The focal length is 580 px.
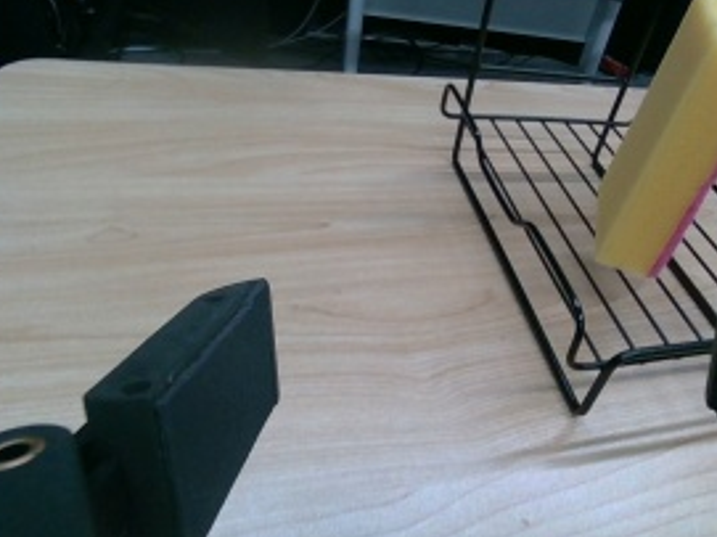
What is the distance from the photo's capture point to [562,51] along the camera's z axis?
195.8 cm

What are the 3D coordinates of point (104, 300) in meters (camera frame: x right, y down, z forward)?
(-0.108, 0.014, 0.262)

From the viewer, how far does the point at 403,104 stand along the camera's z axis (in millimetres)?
418

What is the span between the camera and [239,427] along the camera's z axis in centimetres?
8.3

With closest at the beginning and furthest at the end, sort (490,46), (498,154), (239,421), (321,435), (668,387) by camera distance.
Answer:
(239,421)
(321,435)
(668,387)
(498,154)
(490,46)

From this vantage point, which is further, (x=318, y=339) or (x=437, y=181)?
(x=437, y=181)

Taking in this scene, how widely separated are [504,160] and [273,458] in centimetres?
25.5

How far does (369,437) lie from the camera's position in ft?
0.735

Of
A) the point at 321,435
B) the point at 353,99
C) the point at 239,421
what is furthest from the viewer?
the point at 353,99

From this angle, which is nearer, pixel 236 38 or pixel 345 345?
pixel 345 345

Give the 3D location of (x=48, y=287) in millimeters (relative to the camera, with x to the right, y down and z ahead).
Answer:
(-131, 8, 265)

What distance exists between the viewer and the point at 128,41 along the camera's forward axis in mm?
1782

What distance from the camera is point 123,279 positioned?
0.273m

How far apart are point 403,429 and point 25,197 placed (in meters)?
0.220

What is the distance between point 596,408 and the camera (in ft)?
0.791

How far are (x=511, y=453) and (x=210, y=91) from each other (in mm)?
305

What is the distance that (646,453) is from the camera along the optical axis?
0.742ft

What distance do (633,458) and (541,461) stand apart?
4.1 centimetres

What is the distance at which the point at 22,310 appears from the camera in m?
0.255

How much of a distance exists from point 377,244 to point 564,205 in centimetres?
13.1

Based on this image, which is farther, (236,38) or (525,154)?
(236,38)

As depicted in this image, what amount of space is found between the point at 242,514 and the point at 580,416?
14.2 cm

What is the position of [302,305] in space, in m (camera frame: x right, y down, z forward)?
(-0.025, 0.017, 0.270)
